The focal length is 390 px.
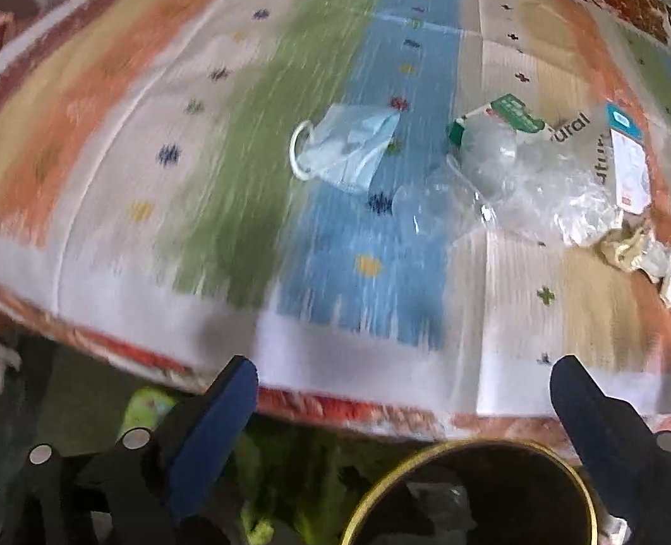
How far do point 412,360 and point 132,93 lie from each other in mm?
368

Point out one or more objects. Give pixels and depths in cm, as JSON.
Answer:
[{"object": "striped mat", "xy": [113, 143], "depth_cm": 30.4}]

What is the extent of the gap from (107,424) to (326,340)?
65.1cm

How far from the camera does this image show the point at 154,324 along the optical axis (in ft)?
0.871

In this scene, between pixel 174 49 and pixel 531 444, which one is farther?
pixel 174 49

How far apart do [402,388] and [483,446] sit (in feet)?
0.366

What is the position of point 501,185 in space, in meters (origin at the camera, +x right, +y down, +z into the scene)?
(0.121, -0.064, 0.261)

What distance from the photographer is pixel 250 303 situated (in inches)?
10.42

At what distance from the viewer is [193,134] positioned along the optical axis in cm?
31.8

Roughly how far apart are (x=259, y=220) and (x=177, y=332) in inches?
4.10

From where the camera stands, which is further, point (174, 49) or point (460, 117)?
point (174, 49)

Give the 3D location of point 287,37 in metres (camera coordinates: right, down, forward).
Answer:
(-0.066, -0.266, 0.385)

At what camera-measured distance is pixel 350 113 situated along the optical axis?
33.1 centimetres

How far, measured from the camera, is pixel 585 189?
9.91 inches

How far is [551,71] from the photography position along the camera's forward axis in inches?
16.33

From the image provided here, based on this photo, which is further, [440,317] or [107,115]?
[107,115]

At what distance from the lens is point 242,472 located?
0.495 metres

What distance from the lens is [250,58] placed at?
0.366 meters
